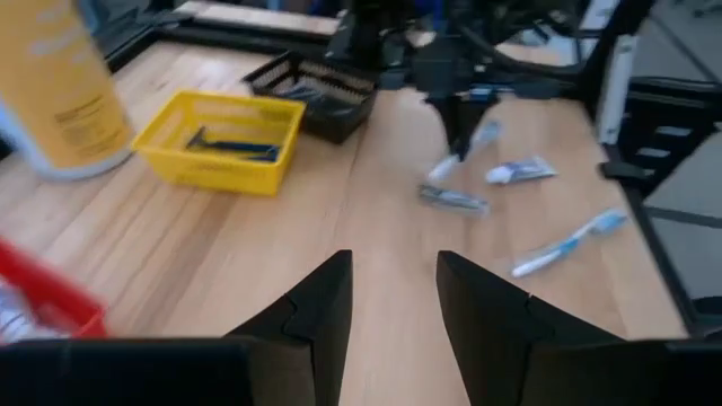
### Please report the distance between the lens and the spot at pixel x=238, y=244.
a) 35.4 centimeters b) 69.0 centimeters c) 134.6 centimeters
a) 35.4 centimeters

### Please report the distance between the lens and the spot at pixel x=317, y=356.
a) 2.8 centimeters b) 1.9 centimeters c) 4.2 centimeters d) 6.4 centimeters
d) 6.4 centimeters

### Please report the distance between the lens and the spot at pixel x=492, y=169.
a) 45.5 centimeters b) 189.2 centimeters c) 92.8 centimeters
a) 45.5 centimeters

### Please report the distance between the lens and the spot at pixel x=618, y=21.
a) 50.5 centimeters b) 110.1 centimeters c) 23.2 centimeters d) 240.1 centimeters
a) 50.5 centimeters

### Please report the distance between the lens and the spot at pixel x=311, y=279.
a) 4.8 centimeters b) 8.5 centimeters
b) 8.5 centimeters

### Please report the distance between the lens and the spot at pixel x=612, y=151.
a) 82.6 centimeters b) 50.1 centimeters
b) 50.1 centimeters

